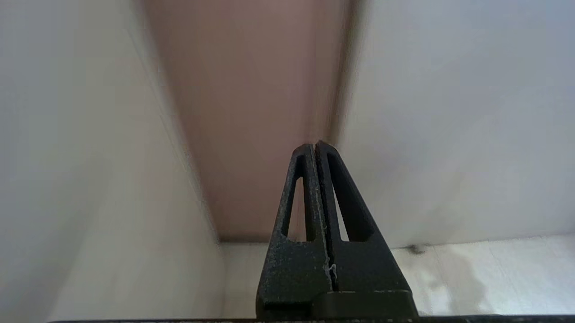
Q1. quick q: the surface at (x=525, y=232) under 200 cm from the cam?
A1. Yep

Q2. camera to the surface at (x=201, y=106) distance pls
A rough figure will do. Reply in plain English.
A2. From where the picture was taken, the surface at (x=201, y=106) is about 57 cm away.

Q3. Could you estimate how far the surface at (x=59, y=202) is from the camera? A rough figure will do. Reply in plain English.
A3. Judging by eye, the surface at (x=59, y=202) is 22 cm from the camera.

